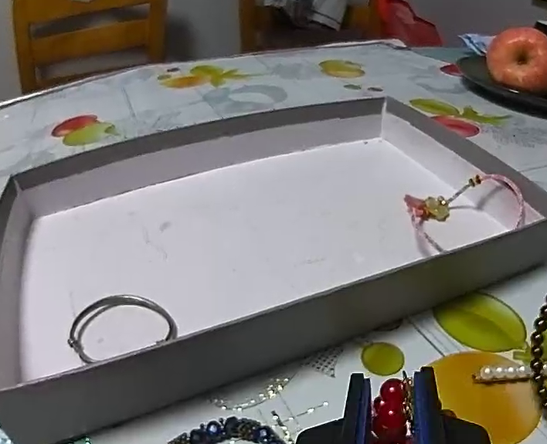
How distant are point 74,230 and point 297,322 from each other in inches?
7.11

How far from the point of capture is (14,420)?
0.485ft

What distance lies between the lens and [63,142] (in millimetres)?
423

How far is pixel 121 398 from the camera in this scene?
164mm

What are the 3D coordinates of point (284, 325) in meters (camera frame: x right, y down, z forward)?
(0.004, 0.039, 0.178)

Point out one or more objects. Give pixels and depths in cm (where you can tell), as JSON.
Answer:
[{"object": "red bead bracelet", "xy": [389, 441]}, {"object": "fruit plate", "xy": [529, 66], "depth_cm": 45.3}, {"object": "blue bead bracelet", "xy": [213, 435]}, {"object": "silver ring bangle", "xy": [122, 327]}, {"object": "grey shallow box", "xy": [270, 325], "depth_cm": 17.4}, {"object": "dark bead necklace", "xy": [540, 384]}]

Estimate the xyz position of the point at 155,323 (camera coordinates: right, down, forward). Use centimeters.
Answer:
(-5.7, 4.6, 21.6)

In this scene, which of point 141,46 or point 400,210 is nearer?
point 400,210

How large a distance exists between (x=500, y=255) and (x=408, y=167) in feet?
0.460

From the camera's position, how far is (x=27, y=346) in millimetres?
206

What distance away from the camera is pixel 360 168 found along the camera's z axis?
342 millimetres

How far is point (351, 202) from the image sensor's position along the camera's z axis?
0.994 feet

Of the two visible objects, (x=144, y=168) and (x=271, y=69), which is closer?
(x=144, y=168)

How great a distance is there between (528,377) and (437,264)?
0.213 feet

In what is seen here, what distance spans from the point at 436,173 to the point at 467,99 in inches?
9.19

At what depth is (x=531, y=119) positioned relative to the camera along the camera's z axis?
46.8cm

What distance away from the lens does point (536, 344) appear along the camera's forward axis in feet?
0.570

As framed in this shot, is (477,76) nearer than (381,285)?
No
